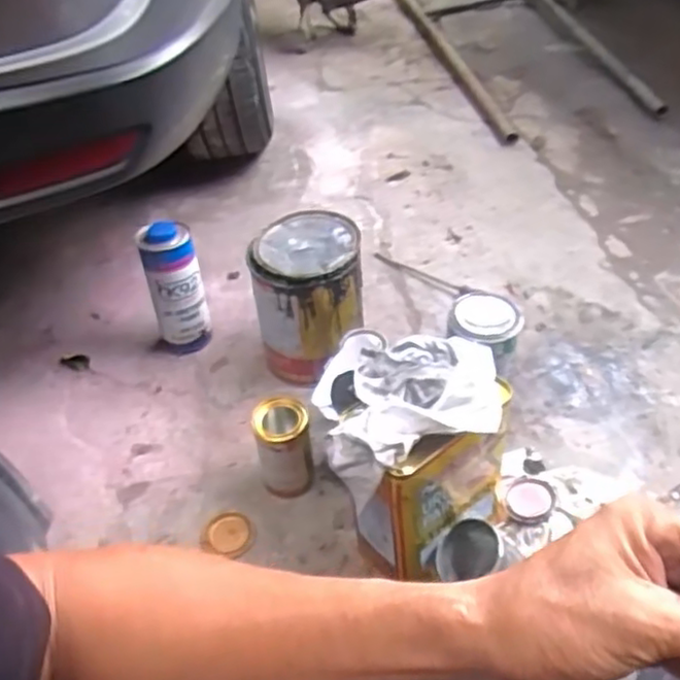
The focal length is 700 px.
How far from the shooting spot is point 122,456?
3.377 ft

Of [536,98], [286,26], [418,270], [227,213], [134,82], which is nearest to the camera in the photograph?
[134,82]

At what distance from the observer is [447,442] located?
2.245 ft

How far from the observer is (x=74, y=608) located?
342 millimetres

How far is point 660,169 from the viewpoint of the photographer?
1.431 m

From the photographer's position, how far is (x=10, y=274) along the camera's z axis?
4.232 ft

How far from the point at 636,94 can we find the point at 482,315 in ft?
3.141

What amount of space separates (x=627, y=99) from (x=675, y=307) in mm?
673

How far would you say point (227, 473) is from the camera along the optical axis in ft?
3.224

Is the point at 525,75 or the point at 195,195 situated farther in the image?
the point at 525,75

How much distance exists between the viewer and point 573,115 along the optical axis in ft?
5.349

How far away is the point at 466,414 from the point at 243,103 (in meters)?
0.837

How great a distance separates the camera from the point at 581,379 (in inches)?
41.34

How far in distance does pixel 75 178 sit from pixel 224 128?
0.541m

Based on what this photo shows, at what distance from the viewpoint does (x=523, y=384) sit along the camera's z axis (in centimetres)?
105.5

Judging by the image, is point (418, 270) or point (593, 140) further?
point (593, 140)

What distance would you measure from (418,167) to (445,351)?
0.852 metres

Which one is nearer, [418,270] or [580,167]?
[418,270]

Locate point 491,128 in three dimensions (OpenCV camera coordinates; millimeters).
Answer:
(342, -476, 1577)

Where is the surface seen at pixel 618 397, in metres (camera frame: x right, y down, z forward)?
(0.406, 0.083, 1.022)

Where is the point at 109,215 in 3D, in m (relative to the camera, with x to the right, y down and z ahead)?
(-0.468, -0.252, 1.426)

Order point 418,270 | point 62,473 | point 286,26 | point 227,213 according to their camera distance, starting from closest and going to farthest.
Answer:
1. point 62,473
2. point 418,270
3. point 227,213
4. point 286,26

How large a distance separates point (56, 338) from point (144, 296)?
6.54 inches
